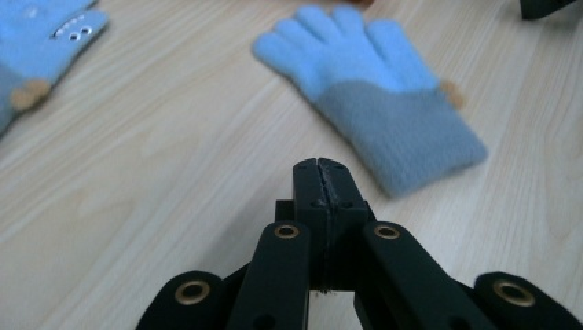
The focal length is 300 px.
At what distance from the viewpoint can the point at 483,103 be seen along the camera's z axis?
0.17m

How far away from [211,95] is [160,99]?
0.03 metres

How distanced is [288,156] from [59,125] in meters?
0.11

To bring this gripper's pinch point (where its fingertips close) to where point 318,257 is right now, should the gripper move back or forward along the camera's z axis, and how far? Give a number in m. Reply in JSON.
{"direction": "back", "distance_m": 0.035}

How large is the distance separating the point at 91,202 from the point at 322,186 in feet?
0.35

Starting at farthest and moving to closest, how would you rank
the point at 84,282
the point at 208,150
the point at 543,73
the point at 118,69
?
the point at 543,73 > the point at 118,69 > the point at 208,150 > the point at 84,282

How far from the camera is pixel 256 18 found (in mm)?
193

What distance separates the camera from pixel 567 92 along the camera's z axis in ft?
0.59

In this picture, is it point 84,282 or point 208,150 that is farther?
point 208,150

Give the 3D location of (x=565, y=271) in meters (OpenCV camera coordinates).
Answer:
(0.121, 0.047, 0.130)

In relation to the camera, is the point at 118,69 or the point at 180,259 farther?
the point at 118,69

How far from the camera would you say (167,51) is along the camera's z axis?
0.571 ft

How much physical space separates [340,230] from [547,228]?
12.5cm

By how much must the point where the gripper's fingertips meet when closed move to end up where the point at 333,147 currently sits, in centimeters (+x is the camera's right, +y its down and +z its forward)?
(1.1, -1.5, 3.8)

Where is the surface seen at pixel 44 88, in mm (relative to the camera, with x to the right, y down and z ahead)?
(-122, -38, 147)

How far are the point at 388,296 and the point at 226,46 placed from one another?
0.17m

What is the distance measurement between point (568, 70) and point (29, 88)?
1.014 feet

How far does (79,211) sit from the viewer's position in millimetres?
127

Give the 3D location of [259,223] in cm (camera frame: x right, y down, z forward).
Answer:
(-1.3, 2.6, 13.0)

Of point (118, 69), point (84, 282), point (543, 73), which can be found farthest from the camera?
point (543, 73)

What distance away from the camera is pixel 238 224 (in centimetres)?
12.9

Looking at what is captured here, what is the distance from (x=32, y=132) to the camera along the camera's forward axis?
0.470 ft

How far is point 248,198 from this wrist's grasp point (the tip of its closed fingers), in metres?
0.04

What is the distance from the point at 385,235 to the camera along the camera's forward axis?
7.1cm

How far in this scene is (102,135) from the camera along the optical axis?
14.5cm

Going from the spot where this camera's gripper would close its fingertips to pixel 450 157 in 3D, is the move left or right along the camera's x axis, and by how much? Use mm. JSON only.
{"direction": "right", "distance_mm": 61}

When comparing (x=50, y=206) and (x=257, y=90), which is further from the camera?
(x=257, y=90)
